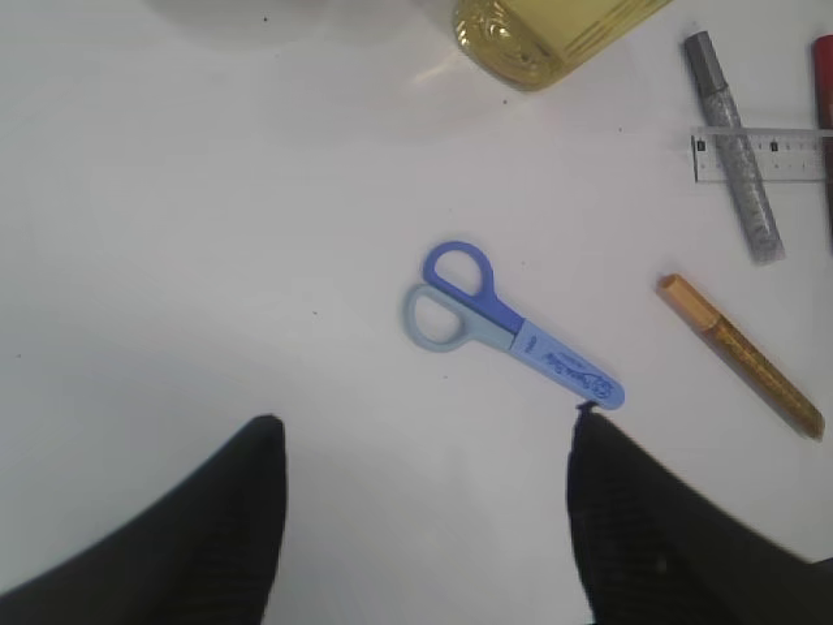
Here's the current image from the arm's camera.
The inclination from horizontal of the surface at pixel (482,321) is 6°.
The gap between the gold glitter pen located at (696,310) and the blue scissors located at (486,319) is 0.051 m.
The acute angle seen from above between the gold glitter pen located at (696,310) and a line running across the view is 39°.
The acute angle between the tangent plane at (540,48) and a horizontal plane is 85°.
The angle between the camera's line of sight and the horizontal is 71°.
